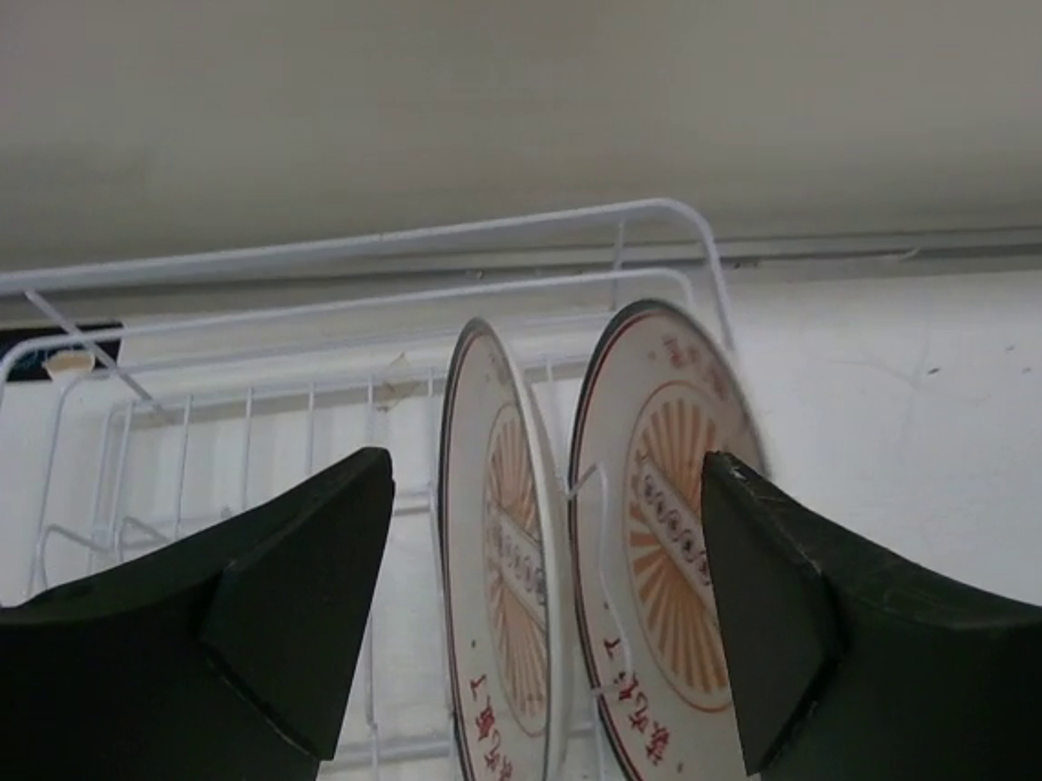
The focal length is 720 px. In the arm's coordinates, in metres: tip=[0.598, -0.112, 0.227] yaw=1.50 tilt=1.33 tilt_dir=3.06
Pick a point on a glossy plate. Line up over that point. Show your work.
Glossy plate: pixel (506, 572)
Where the gripper would land: (549, 612)
Offset right in the picture ≈ -0.016 m
Offset up in the picture ≈ 0.002 m
Picture right, in the arm's axes = (cos(yaw), sin(yaw)) = (cos(1.50), sin(1.50)) = (0.071, 0.997)
Picture up, in the arm's axes = (-sin(yaw), cos(yaw)) = (-0.997, 0.071)
Move = offset right · picture right + offset up · picture up = -0.016 · (0.071, 0.997) + 0.002 · (-0.997, 0.071) = (-0.003, -0.016) m
New position = tip + move = (0.598, -0.112) + (-0.003, -0.016) = (0.595, -0.128) m
Length of the move = √((-0.003)² + (-0.016)²) = 0.016 m
Already lined up (within 0.02 m)? 0.016 < 0.02, so yes
